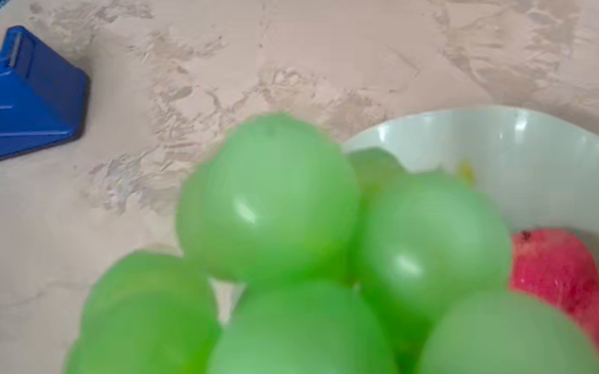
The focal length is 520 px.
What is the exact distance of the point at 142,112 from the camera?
1.342 ft

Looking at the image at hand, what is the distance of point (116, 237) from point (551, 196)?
27.3 cm

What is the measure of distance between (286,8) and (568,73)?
22.2 centimetres

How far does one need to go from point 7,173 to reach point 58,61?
8.7 centimetres

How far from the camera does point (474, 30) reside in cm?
35.6

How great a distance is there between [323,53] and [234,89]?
0.071m

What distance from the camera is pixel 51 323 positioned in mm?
348

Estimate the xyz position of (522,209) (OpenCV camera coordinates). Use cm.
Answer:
(11.7, 1.1, 25.7)

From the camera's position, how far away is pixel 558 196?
0.800ft

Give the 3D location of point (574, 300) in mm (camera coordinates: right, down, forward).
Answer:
(120, 46, 214)

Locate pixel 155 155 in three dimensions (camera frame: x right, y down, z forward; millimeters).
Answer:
(-99, -22, 386)

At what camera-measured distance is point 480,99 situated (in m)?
0.329

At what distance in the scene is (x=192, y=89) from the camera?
405mm

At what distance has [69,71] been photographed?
1.371 feet

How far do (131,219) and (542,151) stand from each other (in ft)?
0.865

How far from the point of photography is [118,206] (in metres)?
0.375

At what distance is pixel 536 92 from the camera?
319mm

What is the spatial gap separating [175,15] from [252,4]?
68mm
